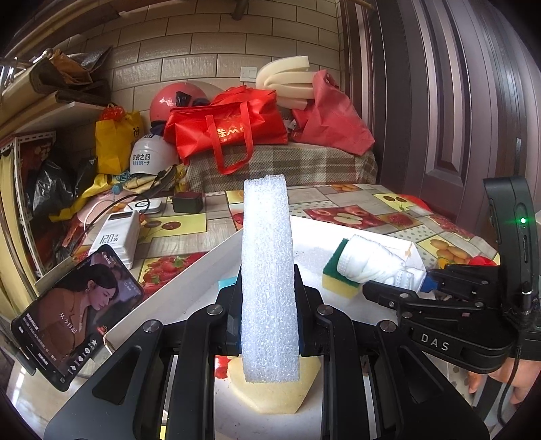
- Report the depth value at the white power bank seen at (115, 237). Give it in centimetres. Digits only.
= 25.4
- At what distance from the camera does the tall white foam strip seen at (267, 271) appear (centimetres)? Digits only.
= 8.5
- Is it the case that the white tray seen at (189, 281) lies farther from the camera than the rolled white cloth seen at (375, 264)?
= Yep.
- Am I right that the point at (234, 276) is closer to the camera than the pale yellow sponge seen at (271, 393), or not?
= Nope.
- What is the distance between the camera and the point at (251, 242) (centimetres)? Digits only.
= 9.4
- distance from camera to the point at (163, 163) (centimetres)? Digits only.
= 69.1
